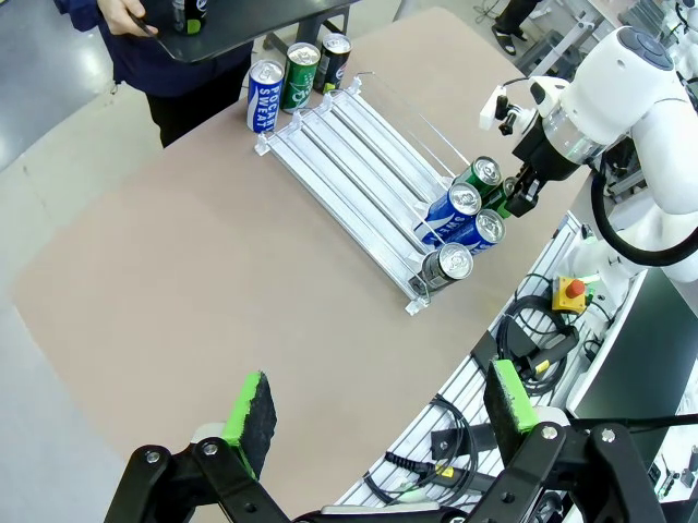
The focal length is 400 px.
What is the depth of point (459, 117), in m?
0.771
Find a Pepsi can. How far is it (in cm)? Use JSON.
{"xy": [456, 207], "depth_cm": 53.0}
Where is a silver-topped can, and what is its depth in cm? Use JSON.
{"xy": [447, 266], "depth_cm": 52.1}
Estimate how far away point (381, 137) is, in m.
0.695
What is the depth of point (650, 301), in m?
0.901
